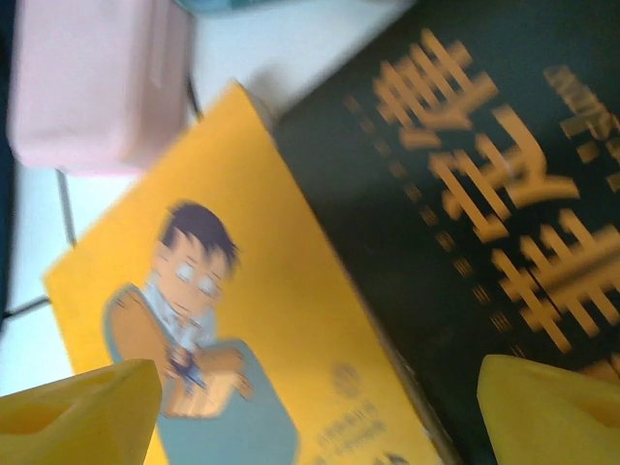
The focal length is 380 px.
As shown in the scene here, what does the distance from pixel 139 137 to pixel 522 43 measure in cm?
13.4

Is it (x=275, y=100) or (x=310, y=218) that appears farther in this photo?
(x=275, y=100)

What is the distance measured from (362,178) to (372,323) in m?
0.04

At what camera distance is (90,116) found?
0.504 feet

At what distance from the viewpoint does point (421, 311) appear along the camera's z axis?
4.28 inches

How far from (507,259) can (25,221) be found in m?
0.25

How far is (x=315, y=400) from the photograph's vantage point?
0.12 metres

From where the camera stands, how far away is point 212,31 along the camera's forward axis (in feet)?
0.54

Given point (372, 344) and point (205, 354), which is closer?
point (372, 344)

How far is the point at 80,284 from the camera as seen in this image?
0.576ft

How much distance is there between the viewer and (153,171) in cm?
15.6

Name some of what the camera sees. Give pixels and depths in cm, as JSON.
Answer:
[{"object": "black book", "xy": [456, 194], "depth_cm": 10.5}, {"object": "yellow book", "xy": [262, 320], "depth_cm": 13.0}]

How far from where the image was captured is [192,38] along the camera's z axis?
169 mm

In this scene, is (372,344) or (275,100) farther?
(275,100)

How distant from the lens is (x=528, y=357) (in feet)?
0.32

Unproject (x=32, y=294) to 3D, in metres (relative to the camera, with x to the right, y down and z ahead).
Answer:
(-0.159, 0.033, 0.217)

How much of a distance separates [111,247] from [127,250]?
0.034 ft

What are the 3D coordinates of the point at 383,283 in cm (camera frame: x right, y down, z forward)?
(2.2, 1.4, 11.4)
